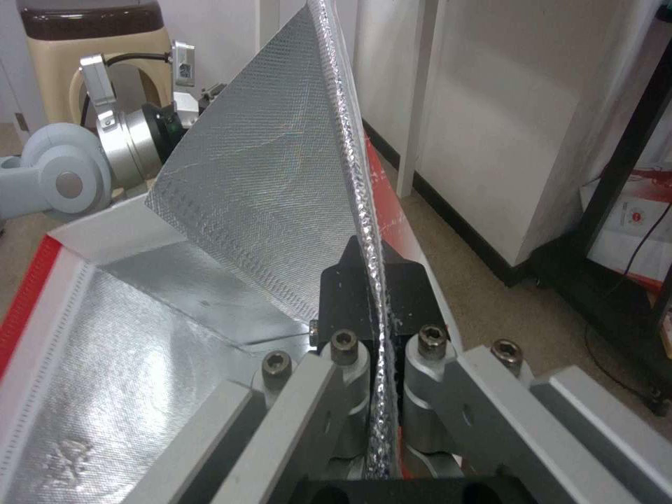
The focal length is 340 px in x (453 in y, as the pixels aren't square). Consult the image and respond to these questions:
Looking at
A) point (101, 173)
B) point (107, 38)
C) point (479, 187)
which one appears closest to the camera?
point (101, 173)

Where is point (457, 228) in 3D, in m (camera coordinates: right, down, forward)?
(0.392, -0.064, 1.092)

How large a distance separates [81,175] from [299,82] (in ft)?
1.327

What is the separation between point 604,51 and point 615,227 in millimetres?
333

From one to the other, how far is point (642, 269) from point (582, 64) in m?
0.405

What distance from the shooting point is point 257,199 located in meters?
0.187

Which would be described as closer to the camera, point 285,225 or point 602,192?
point 285,225

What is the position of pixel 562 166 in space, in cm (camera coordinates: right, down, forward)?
(55.0, -16.1, 81.6)

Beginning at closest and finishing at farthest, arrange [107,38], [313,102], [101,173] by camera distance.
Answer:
[313,102] < [101,173] < [107,38]

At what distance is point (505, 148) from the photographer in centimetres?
90.1

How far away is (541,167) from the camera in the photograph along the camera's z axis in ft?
2.714

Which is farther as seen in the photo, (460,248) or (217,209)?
(460,248)

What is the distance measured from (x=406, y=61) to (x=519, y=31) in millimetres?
424

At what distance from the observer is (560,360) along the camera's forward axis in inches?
32.62

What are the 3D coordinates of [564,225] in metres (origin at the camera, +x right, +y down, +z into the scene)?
(0.657, -0.065, 0.967)

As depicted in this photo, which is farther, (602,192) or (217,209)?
(602,192)

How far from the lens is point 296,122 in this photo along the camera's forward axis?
6.57 inches

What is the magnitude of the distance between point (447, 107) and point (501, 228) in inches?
12.67

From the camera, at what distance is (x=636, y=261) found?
0.814 metres

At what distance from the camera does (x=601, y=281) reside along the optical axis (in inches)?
34.72

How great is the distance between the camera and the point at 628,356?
2.546 ft

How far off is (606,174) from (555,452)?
38.51 inches

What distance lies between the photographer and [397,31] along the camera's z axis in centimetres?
117.7
